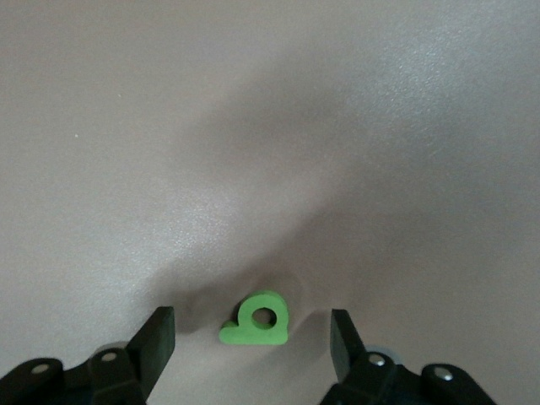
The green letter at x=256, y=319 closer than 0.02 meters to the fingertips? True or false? True.
